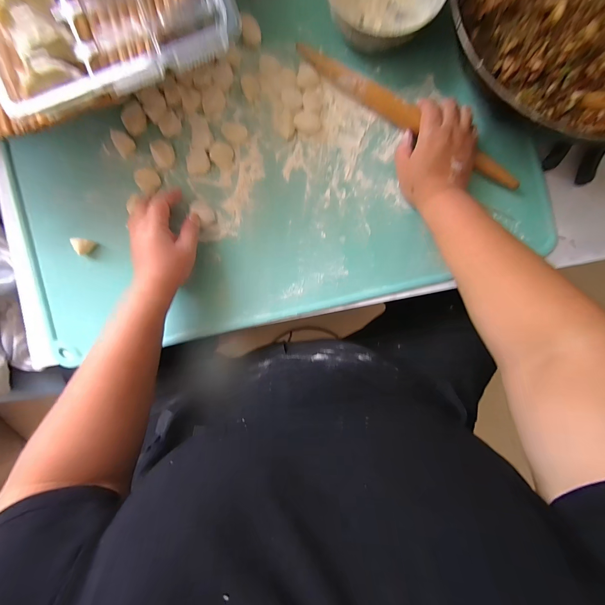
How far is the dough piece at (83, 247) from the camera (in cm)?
36.6
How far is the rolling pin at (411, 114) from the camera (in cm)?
35.0
